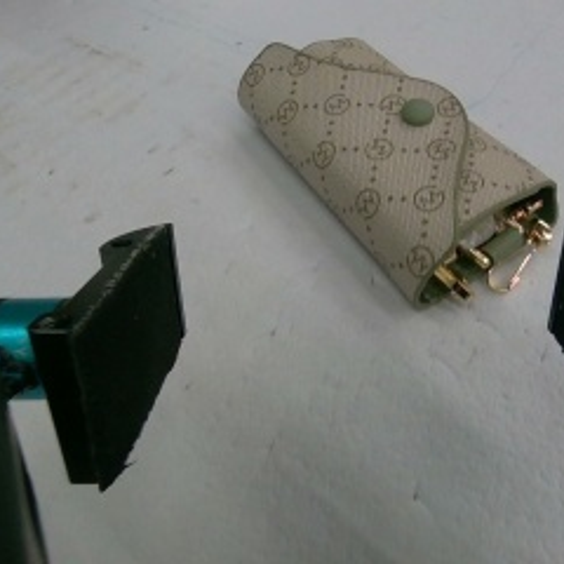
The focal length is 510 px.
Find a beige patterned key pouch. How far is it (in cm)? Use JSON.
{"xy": [435, 193], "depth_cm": 14.0}
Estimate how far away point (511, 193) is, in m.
0.146
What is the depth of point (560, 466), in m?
0.127
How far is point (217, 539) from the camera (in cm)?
11.9
